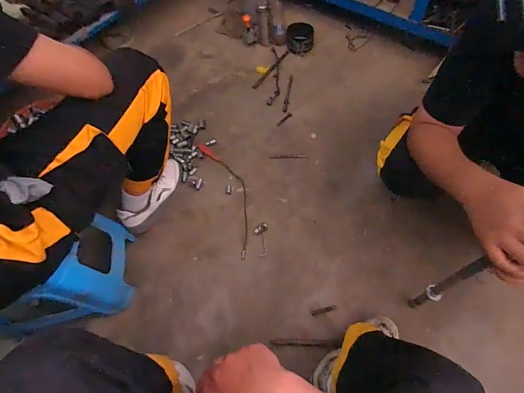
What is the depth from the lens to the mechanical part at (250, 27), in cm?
145.7
